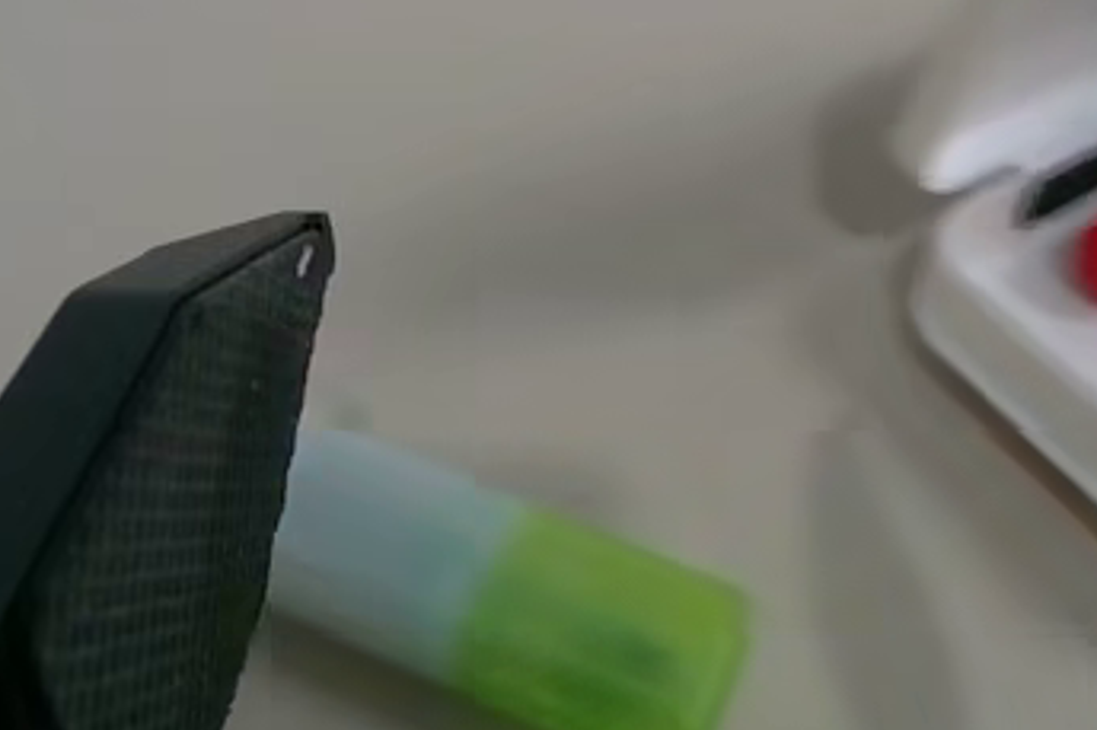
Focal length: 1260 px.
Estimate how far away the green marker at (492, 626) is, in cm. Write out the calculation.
Actual span: about 2.3 cm
Opposite edges: (464, 697), (539, 511)
Apparent span = sqrt((539 - 464)^2 + (697 - 511)^2) = 201 px
Depth = focal length * actual span / apparent span = 1260 * 2.3 / 201 = 14.4 cm
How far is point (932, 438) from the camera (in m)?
0.188
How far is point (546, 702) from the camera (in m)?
0.144
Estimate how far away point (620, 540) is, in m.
0.156
